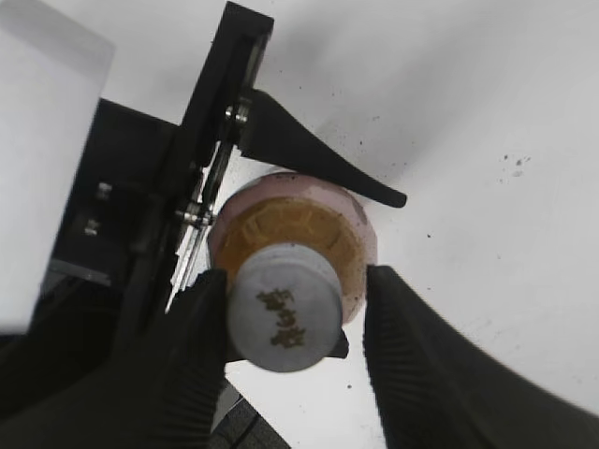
Input: Distance, please: fingertips to the cap near column 283, row 319. Measure in centimetres. Use a full sentence.
Output: Distance from the claw tips to the cap near column 283, row 319 is estimated at 0.9 centimeters.
